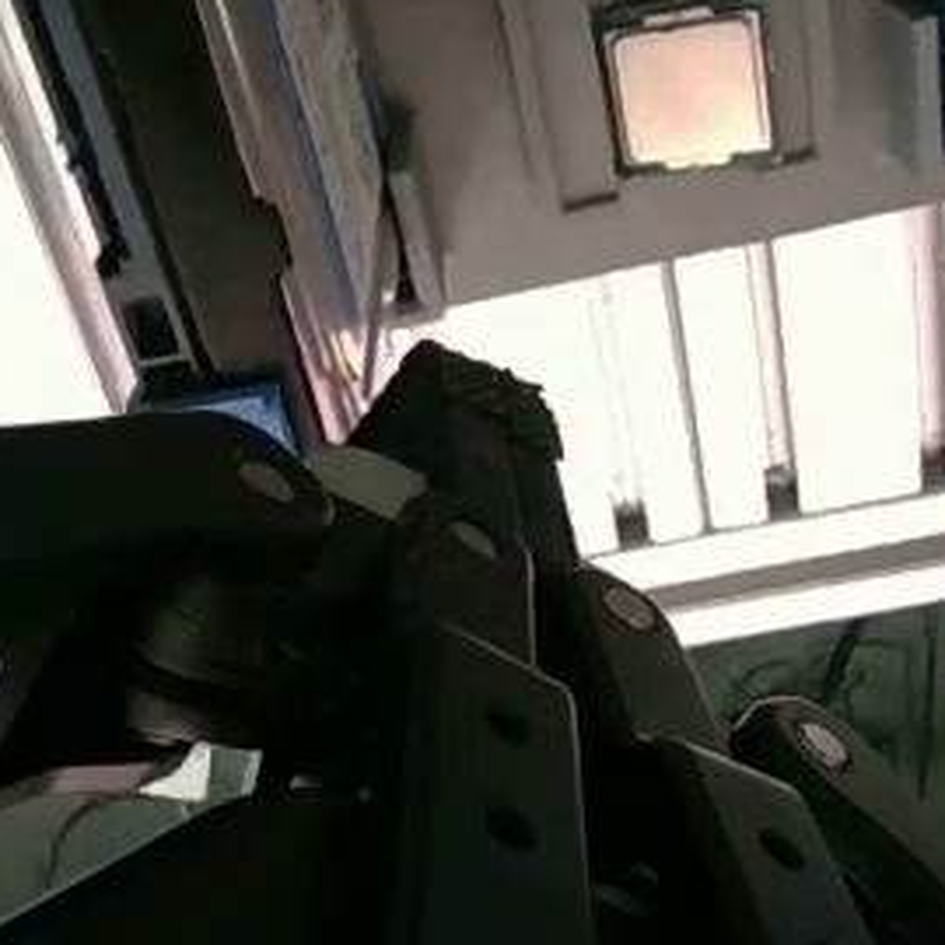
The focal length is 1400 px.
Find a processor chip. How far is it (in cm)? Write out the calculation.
Location: (684, 68)
Edges: (678, 7), (701, 166)
Size in pixels = sqrt((701 - 678)^2 + (166 - 7)^2) = 161 px
Actual size ≈ 3.4 cm
Distance from the camera = focal length * actual size / size in pixels = 1400 * 3.4 / 161 = 29.6 cm
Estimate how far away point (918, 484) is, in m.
0.363
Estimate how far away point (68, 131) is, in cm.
16.2
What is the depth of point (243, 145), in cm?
16.3
